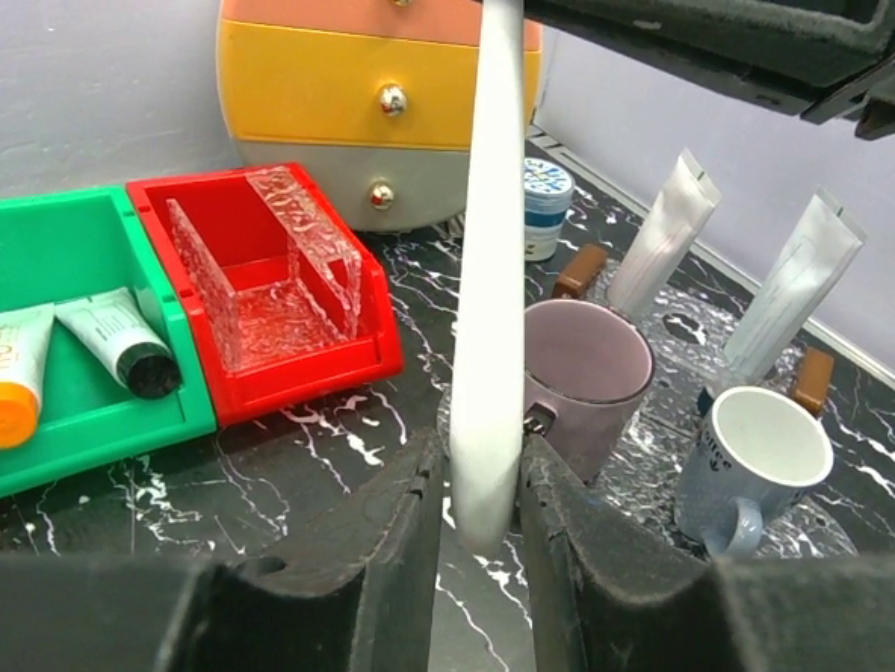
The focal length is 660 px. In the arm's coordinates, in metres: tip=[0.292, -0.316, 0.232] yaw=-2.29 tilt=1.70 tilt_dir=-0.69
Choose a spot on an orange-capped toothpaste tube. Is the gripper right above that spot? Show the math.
Orange-capped toothpaste tube: pixel (9, 336)
Where the gripper would land: (479, 447)
Offset right in the image ~ -0.240 m
Offset up in the image ~ 0.180 m
Image right, in the arm's axes = (cos(yaw), sin(yaw)) = (cos(-2.29), sin(-2.29)) = (-0.659, -0.752)
Image up, in the arm's axes = (-sin(yaw), cos(yaw)) = (0.752, -0.659)
Move = offset right * image right + offset up * image up = -0.240 * (-0.659, -0.752) + 0.180 * (0.752, -0.659) = (0.294, 0.062) m
Goal = tip + move = (0.292, -0.316) + (0.294, 0.062) = (0.586, -0.254) m
Length of the move = sqrt(0.294**2 + 0.062**2) = 0.300 m
Lined up (within 0.02 m)? 0.300 >= 0.02, so no
